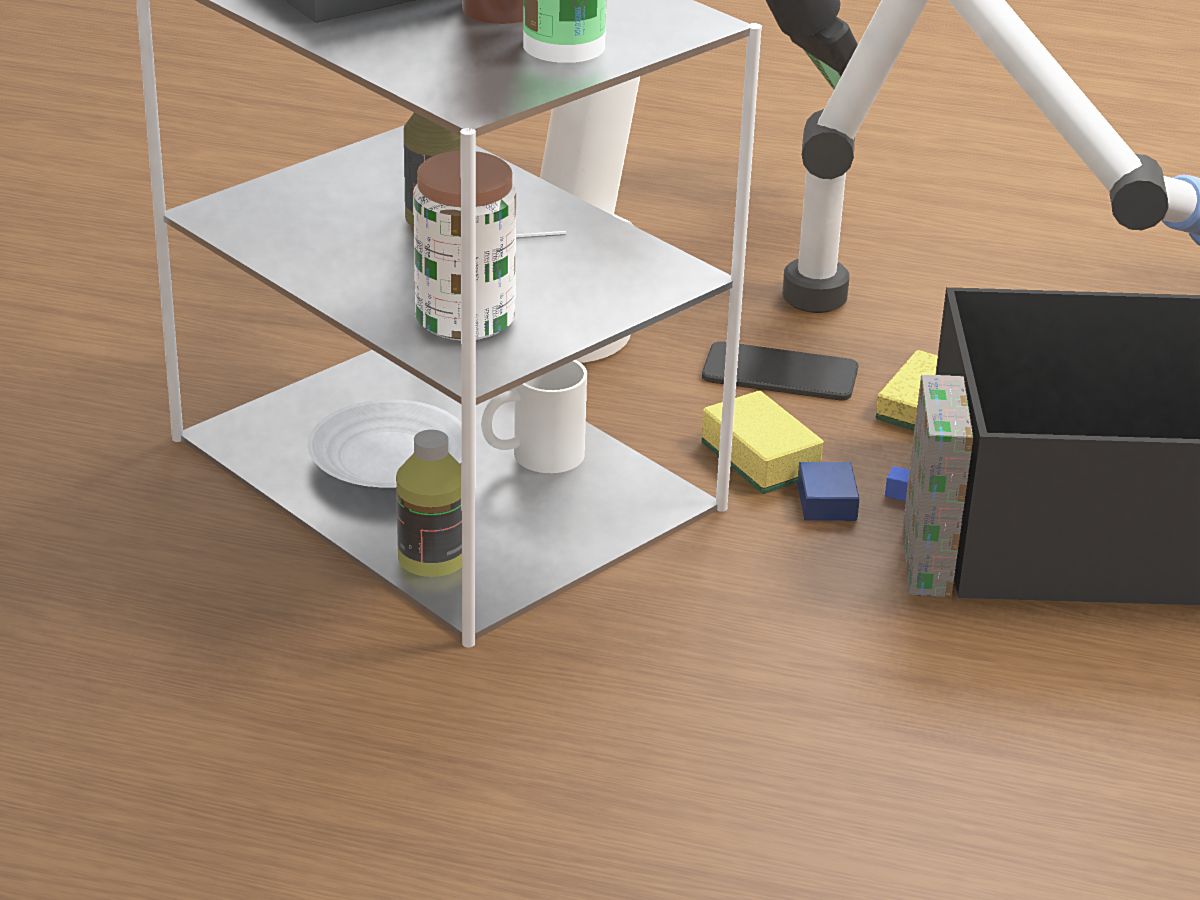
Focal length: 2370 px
**What's the depth of the sponge at pixel (763, 441) in this frame?**
2.23 m.

**In this picture, how far from the camera is the box at pixel (937, 485)?**
2.04 m.

**Give me the range from the camera to the block at pixel (828, 491).**
2.19 m.

**what depth is the spot at pixel (1194, 56) at**
3.13 m.

**Which is further into the scene, the spot at pixel (643, 558) or the spot at pixel (723, 62)?**
The spot at pixel (723, 62).

